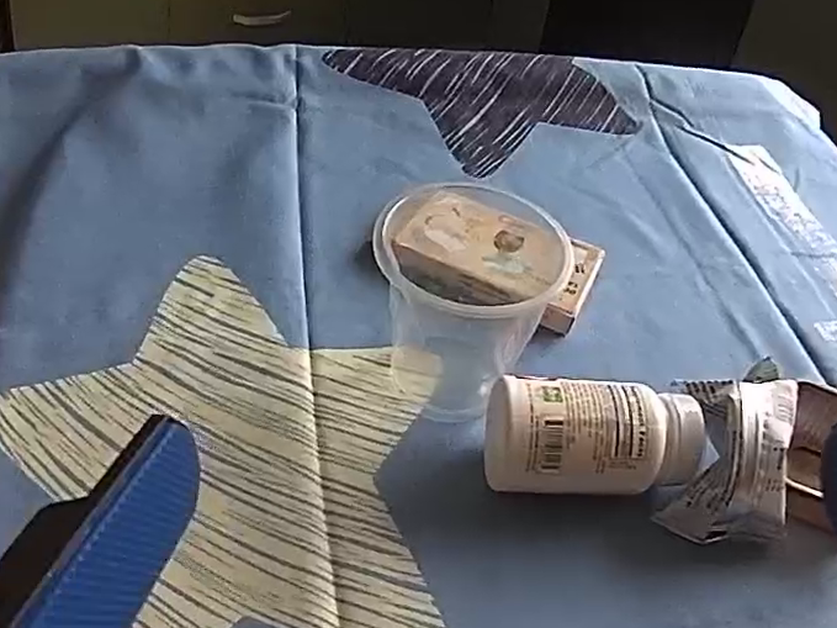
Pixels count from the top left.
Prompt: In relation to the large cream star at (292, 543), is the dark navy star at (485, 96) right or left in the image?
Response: right

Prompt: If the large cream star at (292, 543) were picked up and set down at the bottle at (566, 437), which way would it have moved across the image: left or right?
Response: right

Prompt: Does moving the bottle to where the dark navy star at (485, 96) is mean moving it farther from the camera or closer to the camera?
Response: farther

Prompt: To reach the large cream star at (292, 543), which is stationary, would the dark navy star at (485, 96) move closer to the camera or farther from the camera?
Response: closer

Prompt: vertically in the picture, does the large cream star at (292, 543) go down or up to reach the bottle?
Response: up

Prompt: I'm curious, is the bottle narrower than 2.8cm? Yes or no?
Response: no

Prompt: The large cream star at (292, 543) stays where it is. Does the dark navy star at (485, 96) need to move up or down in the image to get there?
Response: down

